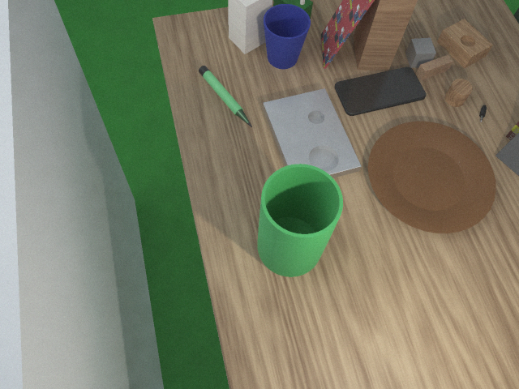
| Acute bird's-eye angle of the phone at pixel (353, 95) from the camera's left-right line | 17° |
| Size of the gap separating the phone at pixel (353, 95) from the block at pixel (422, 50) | 0.5 centimetres |
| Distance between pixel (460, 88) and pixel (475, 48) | 10.7 centimetres |
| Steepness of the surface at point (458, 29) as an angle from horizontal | 0° |
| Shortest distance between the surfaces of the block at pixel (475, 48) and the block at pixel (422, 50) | 3.9 centimetres |
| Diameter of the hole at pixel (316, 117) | 2.8 centimetres |
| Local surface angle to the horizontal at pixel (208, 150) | 0° |
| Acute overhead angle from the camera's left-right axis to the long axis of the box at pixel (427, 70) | 25° |
